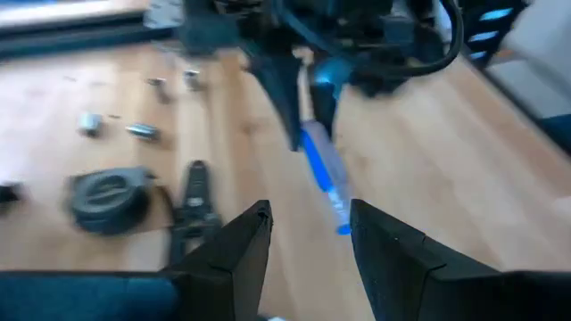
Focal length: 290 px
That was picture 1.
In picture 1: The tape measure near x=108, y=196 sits 8.3 in from the gripper's fingertips.
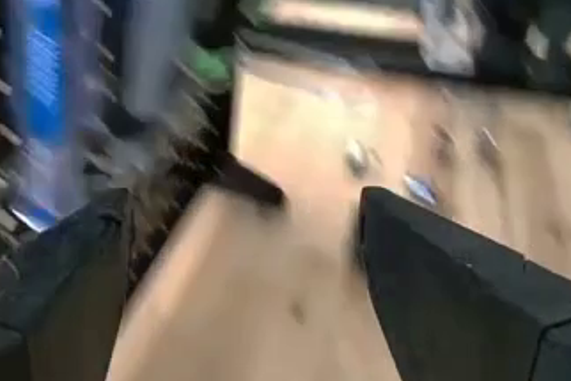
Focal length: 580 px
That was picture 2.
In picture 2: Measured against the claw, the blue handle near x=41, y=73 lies left.
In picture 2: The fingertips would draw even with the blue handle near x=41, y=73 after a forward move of 2.7 in.
